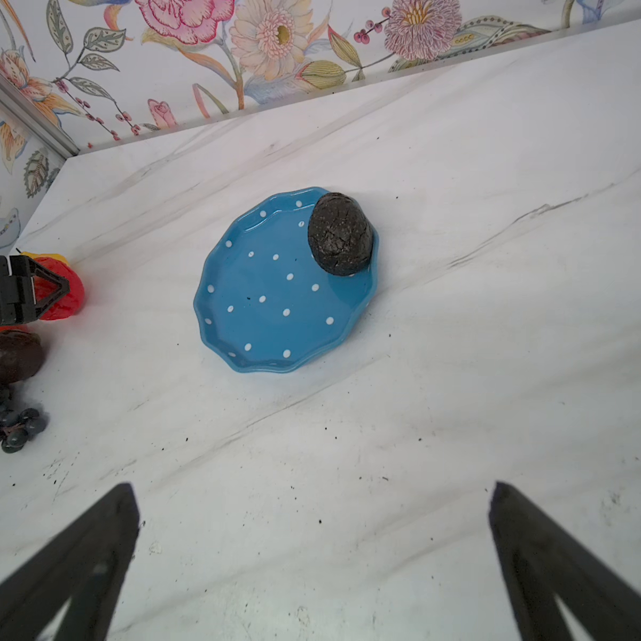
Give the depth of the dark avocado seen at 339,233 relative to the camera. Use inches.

Approximately 11.7 inches.

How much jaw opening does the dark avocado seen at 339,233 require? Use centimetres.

Best guess: 5.7 centimetres.

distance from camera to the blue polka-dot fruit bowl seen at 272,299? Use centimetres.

Maybe 35.9 centimetres.

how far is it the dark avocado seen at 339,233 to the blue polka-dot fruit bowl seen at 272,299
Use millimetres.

~101 millimetres

